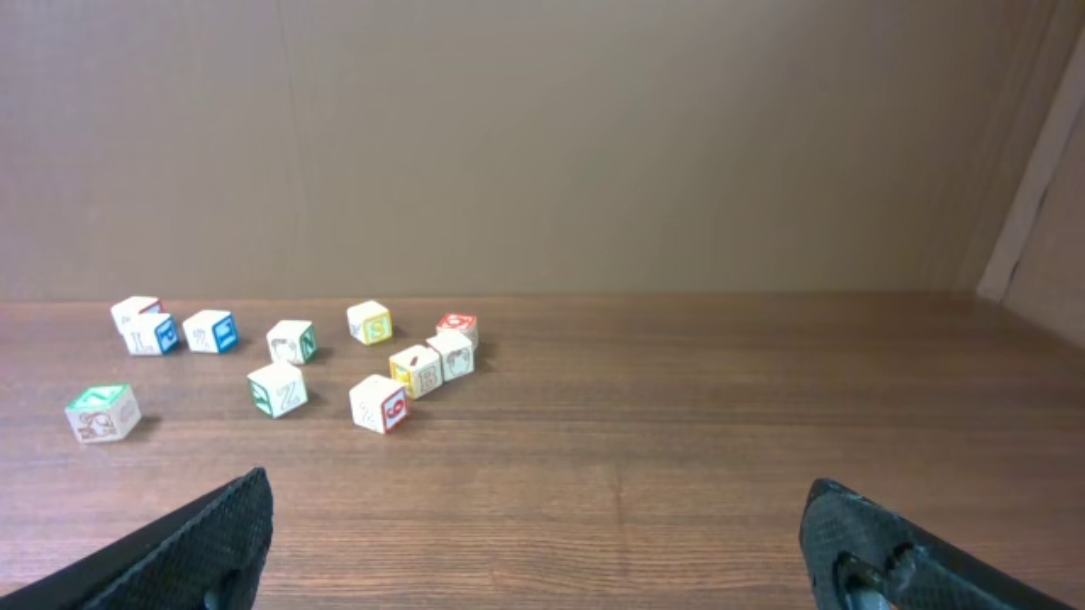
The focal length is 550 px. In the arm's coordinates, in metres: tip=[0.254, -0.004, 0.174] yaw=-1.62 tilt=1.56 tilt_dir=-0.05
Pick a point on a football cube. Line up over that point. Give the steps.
Football cube: at (104, 414)
Where the gripper would land: below the image
Offset right in the image ≈ -0.314 m
Offset up in the image ≈ 0.249 m
Image right, in the arm's axes = (cos(yaw), sin(yaw)) = (cos(-1.62), sin(-1.62)) = (-0.049, -0.999)
Image up, in the arm's axes = (-sin(yaw), cos(yaw)) = (0.999, -0.049)
Move = offset right · image right + offset up · image up = -0.314 · (-0.049, -0.999) + 0.249 · (0.999, -0.049) = (0.264, 0.301) m
Target = tip + move = (0.254, -0.004) + (0.264, 0.301) = (0.518, 0.297) m
Length of the move = √(0.264² + 0.301²) = 0.400 m
Lined up before moving (within 0.02 m)? 0.400 ≥ 0.02, so no
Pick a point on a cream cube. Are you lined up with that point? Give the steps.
Cream cube: at (277, 382)
Where the gripper would land: below the image
Offset right in the image ≈ -0.203 m
Offset up in the image ≈ 0.286 m
Image right, in the arm's axes = (cos(yaw), sin(yaw)) = (cos(-1.62), sin(-1.62)) = (-0.049, -0.999)
Image up, in the arm's axes = (-sin(yaw), cos(yaw)) = (0.999, -0.049)
Move = offset right · image right + offset up · image up = -0.203 · (-0.049, -0.999) + 0.286 · (0.999, -0.049) = (0.296, 0.189) m
Target = tip + move = (0.254, -0.004) + (0.296, 0.189) = (0.550, 0.185) m
Length of the move = √(0.296² + 0.189²) = 0.351 m
Lined up (within 0.02 m)? 0.351 ≥ 0.02, so no
